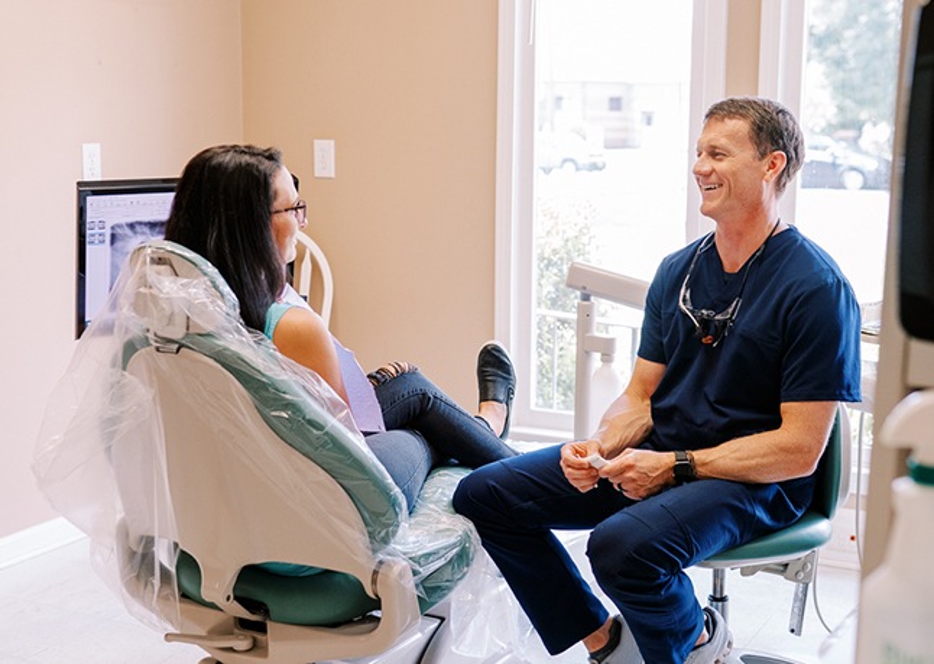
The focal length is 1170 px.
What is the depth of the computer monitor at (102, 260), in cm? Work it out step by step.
Opposite edges: (80, 181), (78, 339)
True size: about 38.4 cm
Apparent size = sqrt((80 - 78)^2 + (339 - 181)^2) = 158 px
Depth = focal length * true size / apparent size = 1170 * 38.4 / 158 = 284.4 cm
